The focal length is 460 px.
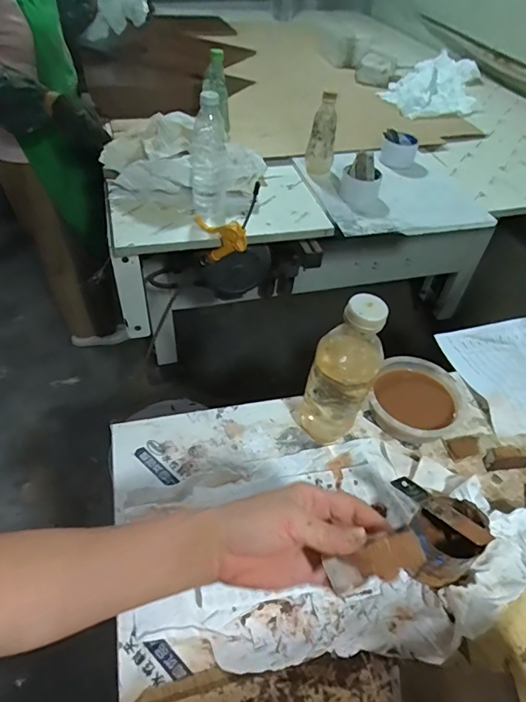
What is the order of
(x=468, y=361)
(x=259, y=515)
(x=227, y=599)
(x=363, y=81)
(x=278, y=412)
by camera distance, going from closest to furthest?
(x=259, y=515)
(x=227, y=599)
(x=278, y=412)
(x=468, y=361)
(x=363, y=81)

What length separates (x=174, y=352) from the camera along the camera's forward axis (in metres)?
1.67

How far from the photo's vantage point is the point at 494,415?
616 mm

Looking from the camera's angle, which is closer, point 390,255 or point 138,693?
point 138,693

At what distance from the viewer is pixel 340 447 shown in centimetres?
58.0

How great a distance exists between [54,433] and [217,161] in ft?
3.73

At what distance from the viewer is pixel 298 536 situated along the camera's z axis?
0.33 metres

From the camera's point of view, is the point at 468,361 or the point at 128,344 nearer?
the point at 468,361

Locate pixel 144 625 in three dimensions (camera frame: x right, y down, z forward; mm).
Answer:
(-110, 256, 427)

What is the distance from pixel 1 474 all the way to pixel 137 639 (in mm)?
1249

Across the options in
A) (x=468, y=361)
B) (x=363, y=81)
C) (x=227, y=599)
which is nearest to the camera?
(x=227, y=599)

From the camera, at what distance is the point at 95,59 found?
1.42 metres

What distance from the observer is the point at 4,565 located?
328 millimetres

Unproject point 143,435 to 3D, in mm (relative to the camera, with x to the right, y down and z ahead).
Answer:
(-149, 105, 572)

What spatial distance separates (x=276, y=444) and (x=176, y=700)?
10.85 inches

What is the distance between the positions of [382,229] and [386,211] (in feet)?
0.27

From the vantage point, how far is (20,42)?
1070mm

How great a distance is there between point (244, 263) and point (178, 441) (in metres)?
0.54

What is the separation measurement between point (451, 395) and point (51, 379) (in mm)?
1510

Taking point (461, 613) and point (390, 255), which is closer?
point (461, 613)

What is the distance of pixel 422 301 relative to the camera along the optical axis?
195.4 cm

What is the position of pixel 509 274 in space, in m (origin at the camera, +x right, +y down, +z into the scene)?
(0.857, -0.265, 1.592)

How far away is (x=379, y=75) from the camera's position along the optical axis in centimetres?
154.4
